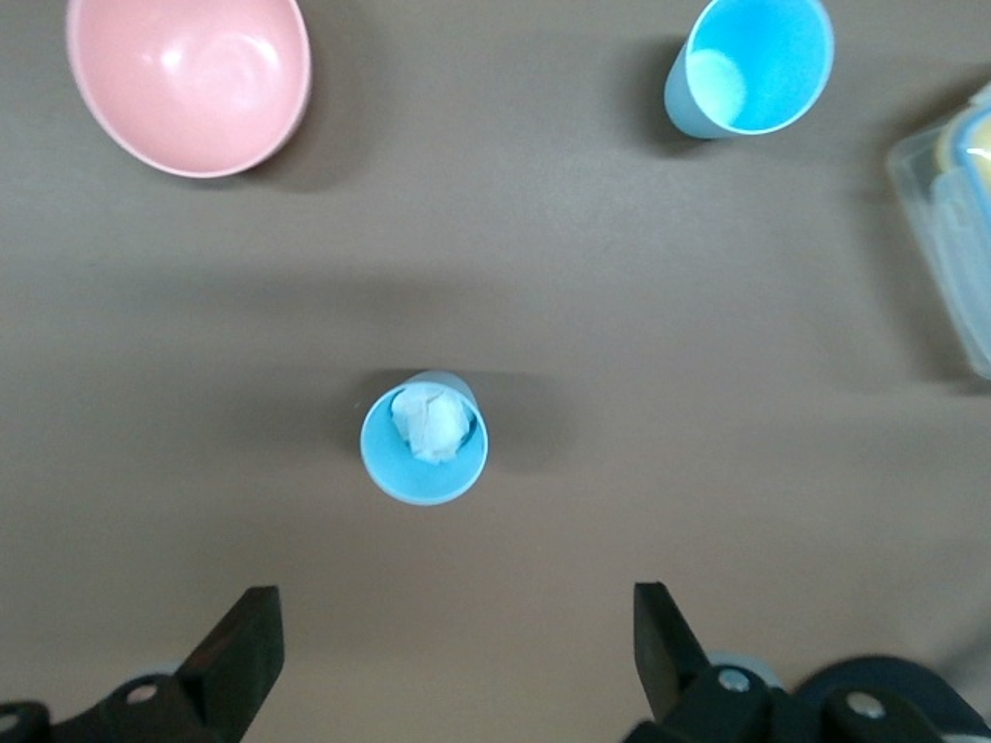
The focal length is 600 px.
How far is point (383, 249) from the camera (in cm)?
41.1
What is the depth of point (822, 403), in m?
0.436
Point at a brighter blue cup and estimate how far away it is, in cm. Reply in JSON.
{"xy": [414, 480], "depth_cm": 38.9}
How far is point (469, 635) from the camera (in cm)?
48.2
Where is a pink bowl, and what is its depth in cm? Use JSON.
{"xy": [197, 84], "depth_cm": 37.2}
